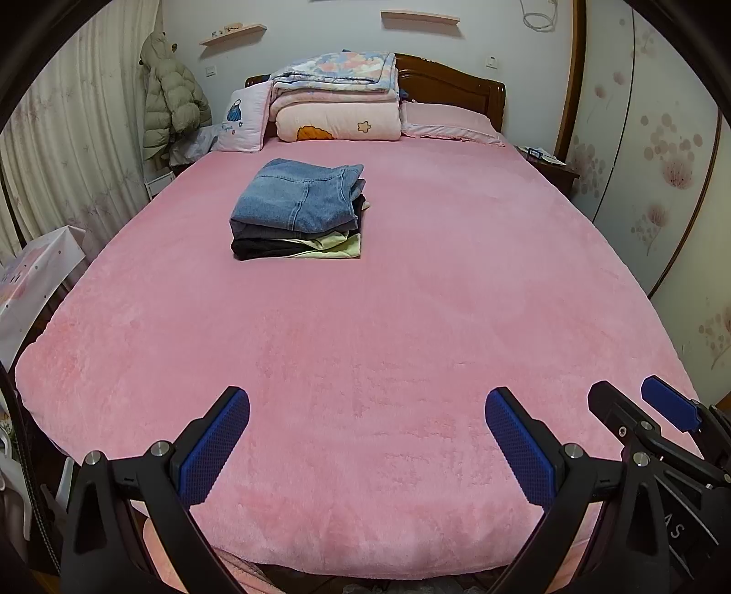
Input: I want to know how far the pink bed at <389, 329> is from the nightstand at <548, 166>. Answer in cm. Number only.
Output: 174.5
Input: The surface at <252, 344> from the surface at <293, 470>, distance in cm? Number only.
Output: 19.9
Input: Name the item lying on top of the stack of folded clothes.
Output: A blue denim garment
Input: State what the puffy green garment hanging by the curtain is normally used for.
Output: Keeping a person warm
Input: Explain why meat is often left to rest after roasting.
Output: Resting lets the juices settle back through the meat so it stays moist when sliced.
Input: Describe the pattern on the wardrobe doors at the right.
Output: The pale doors have a pattern of reddish-brown flowers and petals.
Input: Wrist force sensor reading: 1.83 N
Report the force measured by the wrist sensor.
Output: 1.83 N
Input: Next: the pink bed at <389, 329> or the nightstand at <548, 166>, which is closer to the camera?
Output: pink bed
